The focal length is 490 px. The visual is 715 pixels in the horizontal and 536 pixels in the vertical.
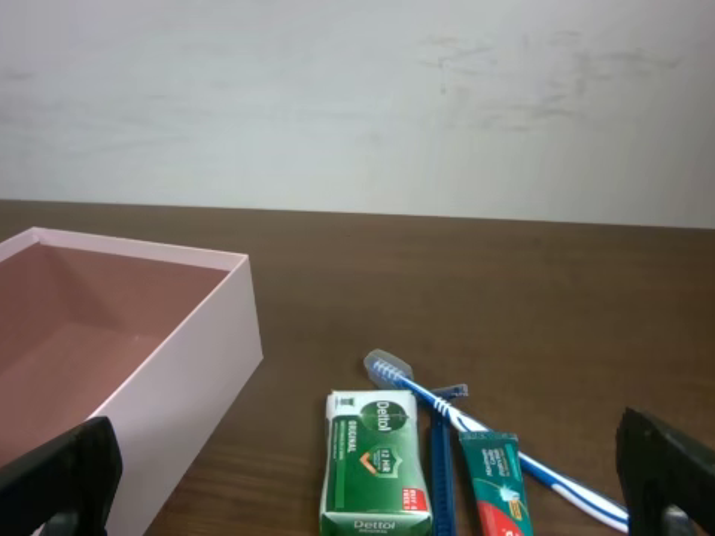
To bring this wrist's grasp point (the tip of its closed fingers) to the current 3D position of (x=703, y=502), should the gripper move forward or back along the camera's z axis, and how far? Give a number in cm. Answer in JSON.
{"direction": "back", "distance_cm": 2.4}

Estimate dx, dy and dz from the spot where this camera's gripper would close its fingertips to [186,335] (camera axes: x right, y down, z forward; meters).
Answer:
(-0.095, 0.004, 0.179)

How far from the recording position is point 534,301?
1.479ft

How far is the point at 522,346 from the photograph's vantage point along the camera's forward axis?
393mm

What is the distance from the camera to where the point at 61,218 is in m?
0.64

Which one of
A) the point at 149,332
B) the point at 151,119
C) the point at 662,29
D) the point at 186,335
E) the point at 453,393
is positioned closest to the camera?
the point at 186,335

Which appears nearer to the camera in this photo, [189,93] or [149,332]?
[149,332]

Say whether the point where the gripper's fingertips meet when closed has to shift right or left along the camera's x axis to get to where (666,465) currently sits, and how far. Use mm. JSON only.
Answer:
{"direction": "right", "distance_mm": 52}

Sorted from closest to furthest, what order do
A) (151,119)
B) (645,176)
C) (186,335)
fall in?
(186,335) < (645,176) < (151,119)

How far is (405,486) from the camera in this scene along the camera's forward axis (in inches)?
9.64

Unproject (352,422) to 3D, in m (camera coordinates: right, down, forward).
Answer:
(-0.003, 0.090, 0.281)

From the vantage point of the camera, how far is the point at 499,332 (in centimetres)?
40.9

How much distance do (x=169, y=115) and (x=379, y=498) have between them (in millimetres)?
538

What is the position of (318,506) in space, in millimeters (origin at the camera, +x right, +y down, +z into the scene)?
(-22, 133, 268)

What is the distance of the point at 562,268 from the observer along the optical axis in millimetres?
505

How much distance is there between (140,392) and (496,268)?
1.219ft

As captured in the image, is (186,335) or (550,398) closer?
(186,335)

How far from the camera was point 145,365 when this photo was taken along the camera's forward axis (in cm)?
23.9

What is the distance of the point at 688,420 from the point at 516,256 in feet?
0.79

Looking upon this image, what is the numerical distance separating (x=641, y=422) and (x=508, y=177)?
538 millimetres

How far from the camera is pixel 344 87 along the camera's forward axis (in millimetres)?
563

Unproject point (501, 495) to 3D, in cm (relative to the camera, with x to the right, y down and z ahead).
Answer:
(7.4, 11.8, 25.1)

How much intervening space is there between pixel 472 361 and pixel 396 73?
34.3 cm

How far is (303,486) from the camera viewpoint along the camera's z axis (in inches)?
11.02

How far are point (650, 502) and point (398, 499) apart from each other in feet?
0.57

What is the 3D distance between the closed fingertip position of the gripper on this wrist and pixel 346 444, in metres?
0.18

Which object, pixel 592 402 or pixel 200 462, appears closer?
pixel 200 462
